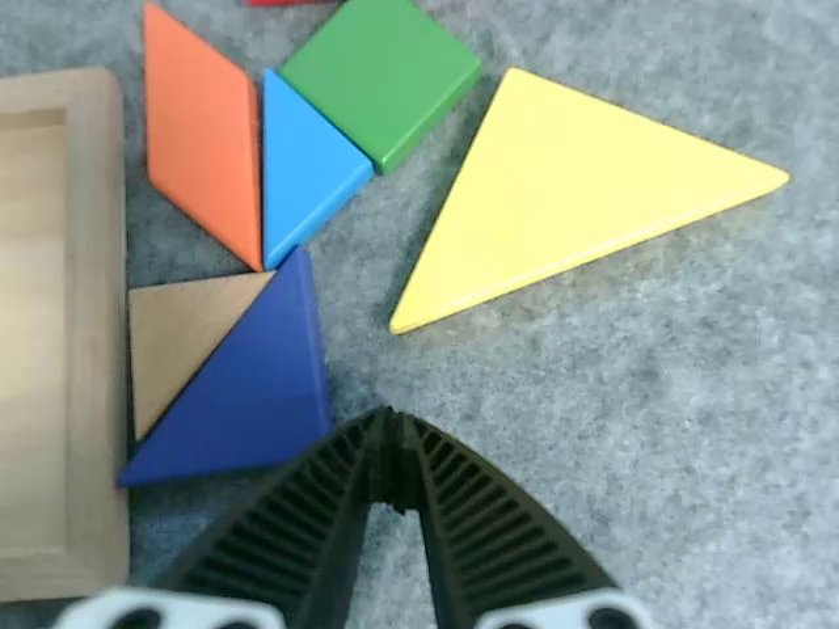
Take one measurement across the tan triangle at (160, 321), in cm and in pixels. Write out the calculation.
Real size ≈ 2.2 cm
Endpoints: (129, 296), (206, 358)
Size in the image = √((206 - 129)² + (358 - 296)²) = 99 px
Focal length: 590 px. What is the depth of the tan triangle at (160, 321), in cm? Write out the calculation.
Distance = focal length · real size / size in the image = 590 · 2.2 / 99 = 13.1 cm
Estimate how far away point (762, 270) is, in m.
0.137
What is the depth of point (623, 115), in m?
0.135
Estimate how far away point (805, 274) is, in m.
0.136
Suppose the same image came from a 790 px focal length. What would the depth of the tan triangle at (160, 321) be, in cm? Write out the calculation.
Distance = focal length · real size / size in the image = 790 · 2.2 / 99 = 17.6 cm
